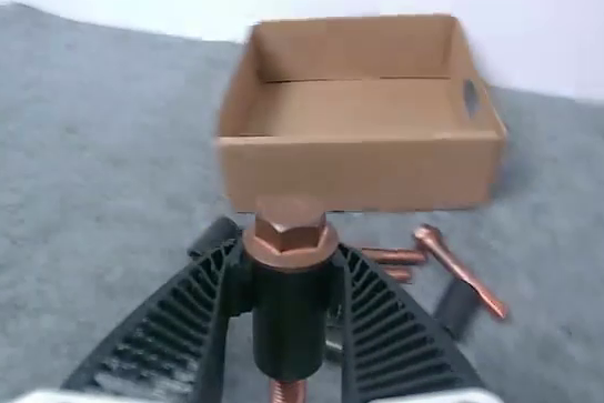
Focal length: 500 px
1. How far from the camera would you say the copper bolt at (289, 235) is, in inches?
About 4.4 inches.
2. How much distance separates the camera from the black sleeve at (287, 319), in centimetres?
About 12.1 centimetres.
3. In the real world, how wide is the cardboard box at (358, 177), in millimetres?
About 198 millimetres.
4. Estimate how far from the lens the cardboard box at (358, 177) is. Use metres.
About 0.328 metres.
